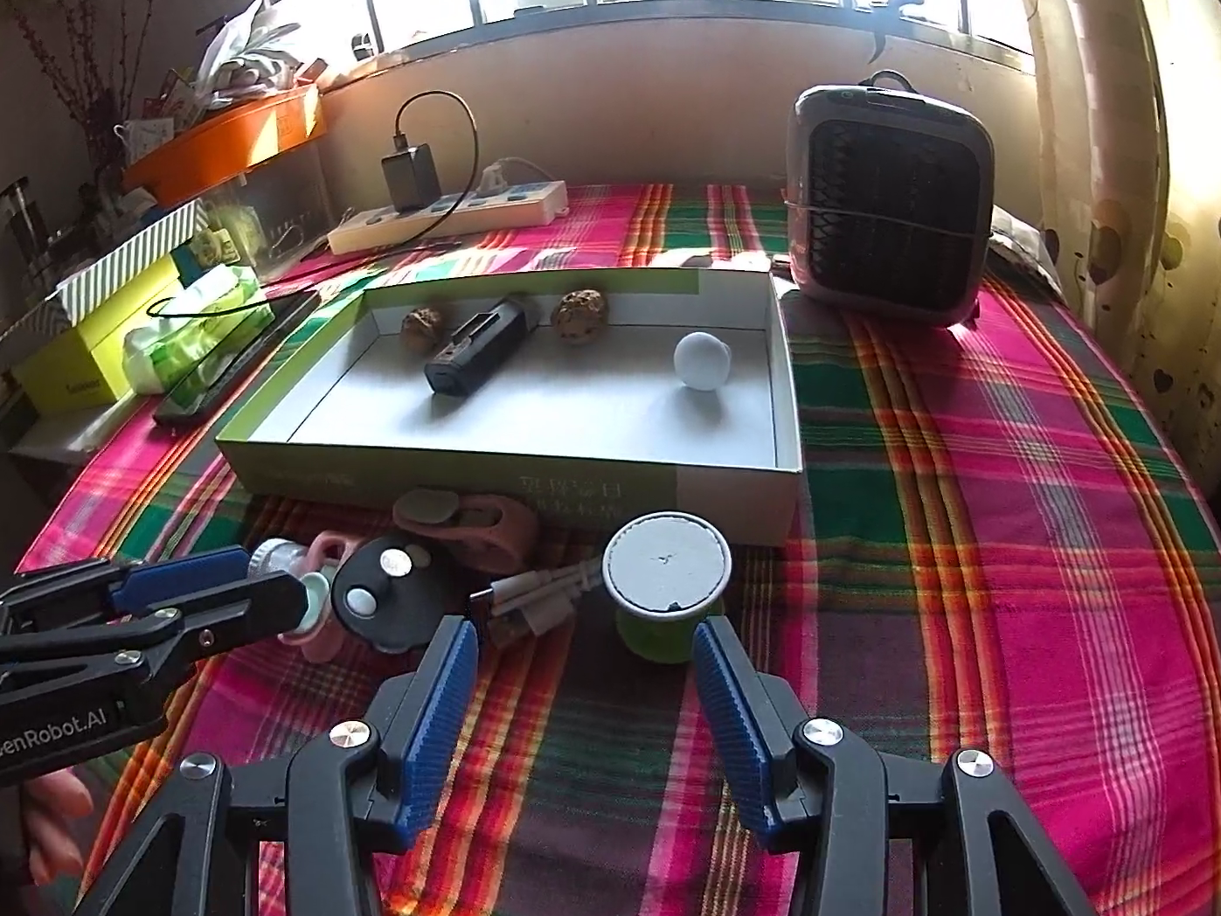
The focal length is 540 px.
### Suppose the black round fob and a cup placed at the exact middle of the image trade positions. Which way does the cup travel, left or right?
left

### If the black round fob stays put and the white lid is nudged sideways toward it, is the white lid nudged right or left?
left

